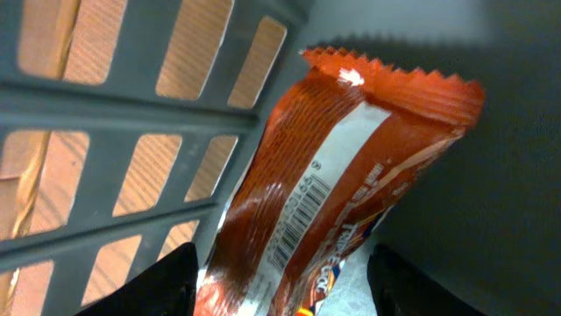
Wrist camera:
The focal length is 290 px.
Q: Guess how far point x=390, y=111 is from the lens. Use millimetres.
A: 75 millimetres
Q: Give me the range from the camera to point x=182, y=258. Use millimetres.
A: 84 millimetres
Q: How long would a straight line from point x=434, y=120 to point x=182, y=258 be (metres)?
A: 0.080 metres
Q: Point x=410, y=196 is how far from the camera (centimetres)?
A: 9.0 centimetres
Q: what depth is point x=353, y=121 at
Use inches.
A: 3.1 inches
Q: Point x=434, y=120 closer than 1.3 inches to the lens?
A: no
